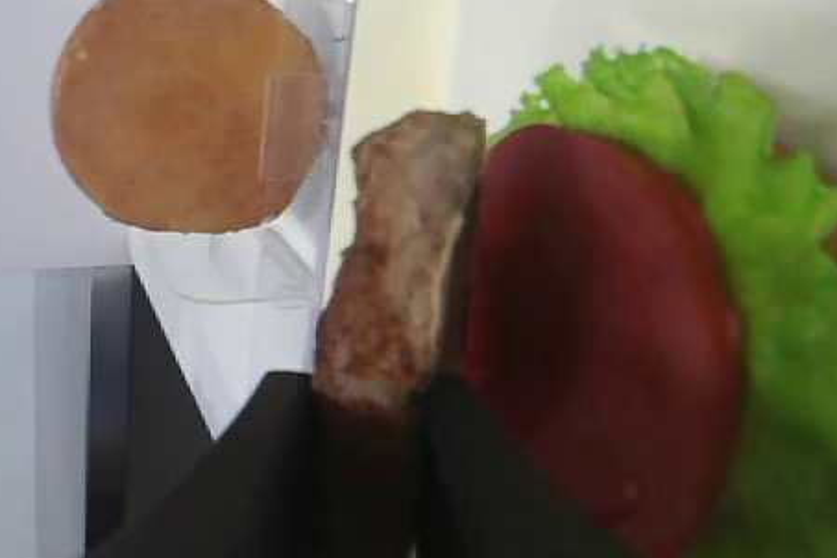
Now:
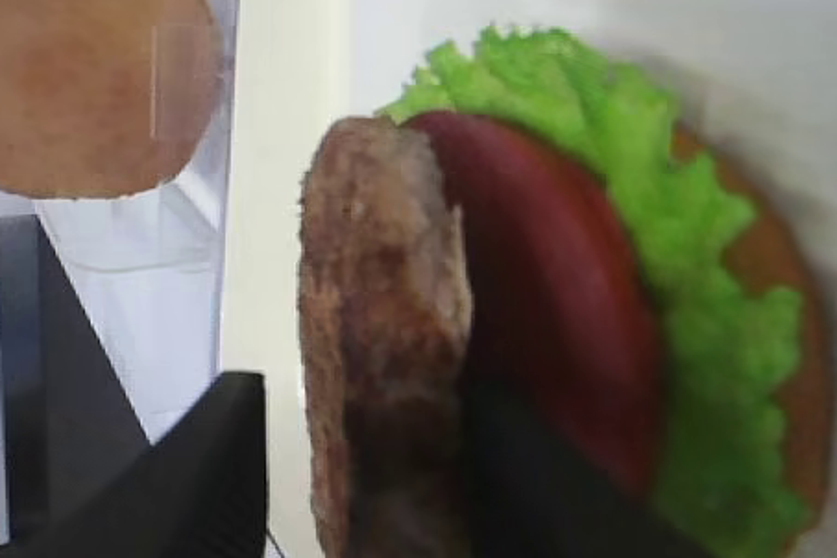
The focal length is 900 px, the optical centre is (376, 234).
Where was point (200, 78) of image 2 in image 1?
[307, 122]
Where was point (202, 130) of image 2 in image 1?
[305, 172]
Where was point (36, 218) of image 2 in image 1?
[131, 268]
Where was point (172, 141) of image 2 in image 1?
[277, 181]
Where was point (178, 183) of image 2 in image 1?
[277, 225]
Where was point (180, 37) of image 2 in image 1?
[291, 84]
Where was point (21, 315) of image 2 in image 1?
[111, 363]
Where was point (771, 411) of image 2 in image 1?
out of view
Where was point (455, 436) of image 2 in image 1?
moved
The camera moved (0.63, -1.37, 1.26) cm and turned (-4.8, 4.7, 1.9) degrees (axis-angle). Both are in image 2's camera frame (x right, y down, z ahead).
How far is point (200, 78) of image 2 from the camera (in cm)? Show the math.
Same point in image 1: (307, 122)
Lens distortion: small
With the camera's turn undone = (307, 122) rotated by (4.8, -4.7, -1.9) degrees = (226, 47)
Disparity in y = 47 - 78 = -31 px
Pixels from centre = 47 - 234 = -187 px
Depth = (focal length * move down - pixels from centre * move ahead) / disparity = (900 * (-1.37) - (-187) * 1.26) / (-31) = (-1233 - (-235.62)) / (-31) = -997.38 / (-31) = 32.2 cm
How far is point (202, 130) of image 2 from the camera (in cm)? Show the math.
Same point in image 1: (305, 172)
Lens distortion: small
With the camera's turn undone = (305, 172) rotated by (4.8, -4.7, -1.9) degrees = (226, 98)
Disparity in y = 98 - 130 = -32 px
Pixels from centre = 98 - 234 = -136 px
Depth = (focal length * move down - pixels from centre * move ahead) / disparity = (900 * (-1.37) - (-136) * 1.26) / (-32) = (-1233 - (-171.36)) / (-32) = -1061.64 / (-32) = 33.2 cm
